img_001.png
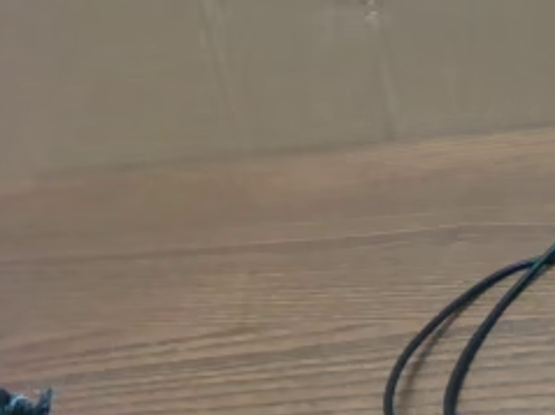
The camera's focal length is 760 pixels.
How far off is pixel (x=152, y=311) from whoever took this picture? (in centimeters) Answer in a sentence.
It's 52.1 centimetres away.

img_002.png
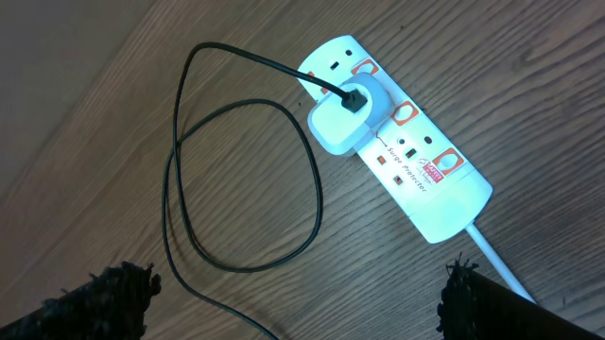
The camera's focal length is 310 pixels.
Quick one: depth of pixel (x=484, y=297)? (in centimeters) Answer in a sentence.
It's 7.7 centimetres away.

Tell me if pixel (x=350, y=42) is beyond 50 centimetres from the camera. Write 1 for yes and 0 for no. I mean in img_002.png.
0

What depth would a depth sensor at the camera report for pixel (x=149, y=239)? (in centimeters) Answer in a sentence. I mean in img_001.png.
That's 61.7 centimetres.

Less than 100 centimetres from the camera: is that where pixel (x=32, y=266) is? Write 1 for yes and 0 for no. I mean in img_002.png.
1

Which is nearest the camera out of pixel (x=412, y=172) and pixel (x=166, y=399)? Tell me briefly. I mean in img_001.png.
pixel (x=166, y=399)

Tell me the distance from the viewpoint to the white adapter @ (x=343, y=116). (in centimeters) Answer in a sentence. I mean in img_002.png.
The camera is 24.9 centimetres from the white adapter @ (x=343, y=116).

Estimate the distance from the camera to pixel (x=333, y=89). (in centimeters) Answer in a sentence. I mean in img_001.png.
The camera is 65.5 centimetres from pixel (x=333, y=89).

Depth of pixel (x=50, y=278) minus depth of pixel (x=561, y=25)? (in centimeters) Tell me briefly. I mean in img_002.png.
Something like 25.9 centimetres.

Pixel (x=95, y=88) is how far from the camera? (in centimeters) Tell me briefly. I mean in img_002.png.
Depth: 47.9 centimetres.

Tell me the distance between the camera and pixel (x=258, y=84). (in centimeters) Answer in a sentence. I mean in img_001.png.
That's 68.0 centimetres.

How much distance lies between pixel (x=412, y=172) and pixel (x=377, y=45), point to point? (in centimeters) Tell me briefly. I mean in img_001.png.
Close to 11.5 centimetres.

